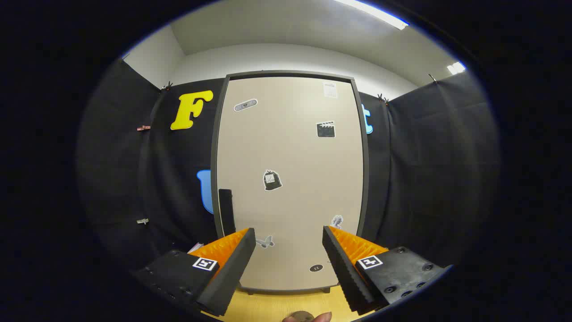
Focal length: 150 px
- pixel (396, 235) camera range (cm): 71
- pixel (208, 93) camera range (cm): 74
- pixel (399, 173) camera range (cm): 72
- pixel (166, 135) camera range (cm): 68
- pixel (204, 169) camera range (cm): 75
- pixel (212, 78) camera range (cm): 77
